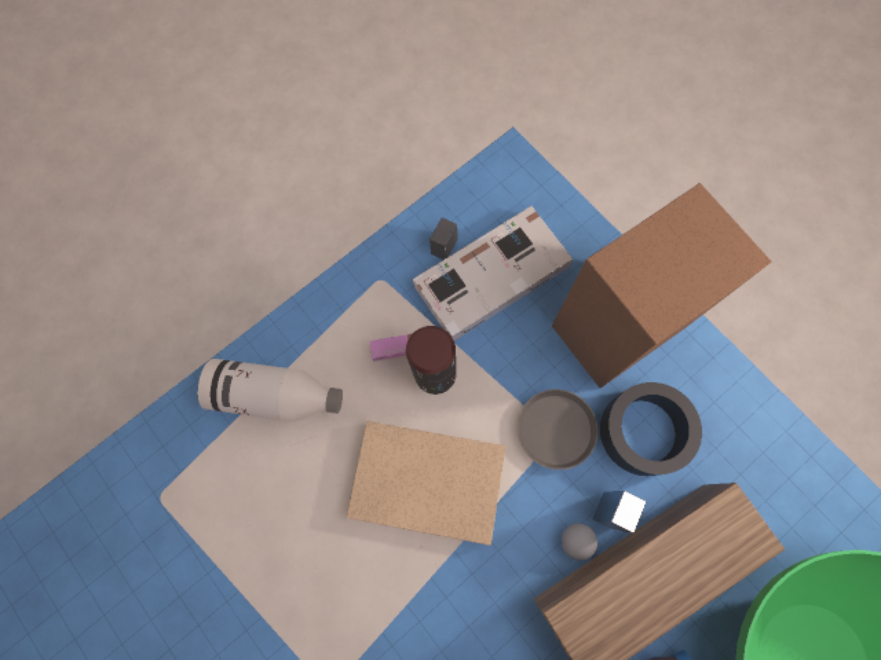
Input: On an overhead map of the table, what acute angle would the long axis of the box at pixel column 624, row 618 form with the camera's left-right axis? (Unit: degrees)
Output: 32
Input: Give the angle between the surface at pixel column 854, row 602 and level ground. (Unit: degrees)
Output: 50
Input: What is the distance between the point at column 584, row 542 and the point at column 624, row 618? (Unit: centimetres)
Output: 9
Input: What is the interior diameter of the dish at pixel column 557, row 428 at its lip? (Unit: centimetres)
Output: 9
